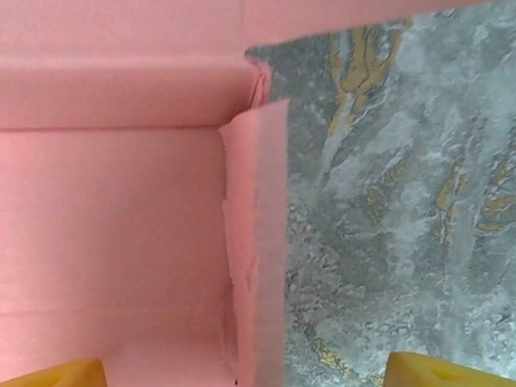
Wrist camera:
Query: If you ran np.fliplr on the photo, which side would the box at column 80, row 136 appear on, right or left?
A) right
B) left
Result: A
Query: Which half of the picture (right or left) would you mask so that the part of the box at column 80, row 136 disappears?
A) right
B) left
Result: B
